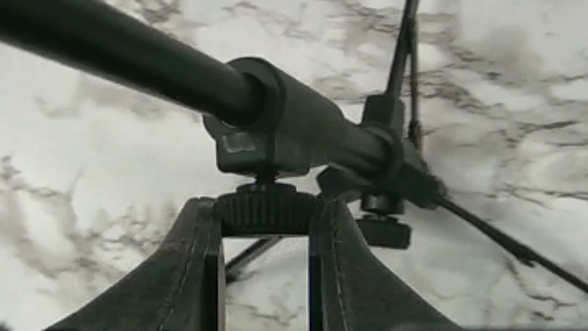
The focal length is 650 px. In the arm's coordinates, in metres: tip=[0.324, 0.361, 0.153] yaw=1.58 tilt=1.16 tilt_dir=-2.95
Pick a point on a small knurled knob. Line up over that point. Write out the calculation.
Small knurled knob: at (267, 208)
Going straight down, the gripper lands at: (274, 218)
Error right in the picture ≈ 0.007 m
Error up in the picture ≈ -0.001 m
Picture right, in the arm's axes = (cos(yaw), sin(yaw)) = (cos(1.58), sin(1.58)) = (-0.009, 1.000)
Picture up, in the arm's axes = (-sin(yaw), cos(yaw)) = (-1.000, -0.009)
Move = error right * picture right + error up * picture up = 0.007 * (-0.009, 1.000) + (-0.001) * (-1.000, -0.009) = (0.001, 0.007) m
New position = tip + move = (0.324, 0.361) + (0.001, 0.007) = (0.325, 0.368) m
Distance to move = sqrt(0.001^2 + 0.007^2) = 0.007 m
Lined up already (within 0.02 m)? 0.007 < 0.02, so yes
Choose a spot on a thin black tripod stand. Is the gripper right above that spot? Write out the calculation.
Thin black tripod stand: at (297, 126)
Going straight down, the gripper lands at: (274, 218)
Error right in the picture ≈ 0.013 m
Error up in the picture ≈ 0.016 m
Picture right, in the arm's axes = (cos(yaw), sin(yaw)) = (cos(1.58), sin(1.58)) = (-0.009, 1.000)
Picture up, in the arm's axes = (-sin(yaw), cos(yaw)) = (-1.000, -0.009)
Move = error right * picture right + error up * picture up = 0.013 * (-0.009, 1.000) + 0.016 * (-1.000, -0.009) = (-0.016, 0.013) m
New position = tip + move = (0.324, 0.361) + (-0.016, 0.013) = (0.308, 0.374) m
Distance to move = sqrt((-0.016)^2 + 0.013^2) = 0.021 m
Lined up (within 0.02 m)? 0.021 >= 0.02, so no
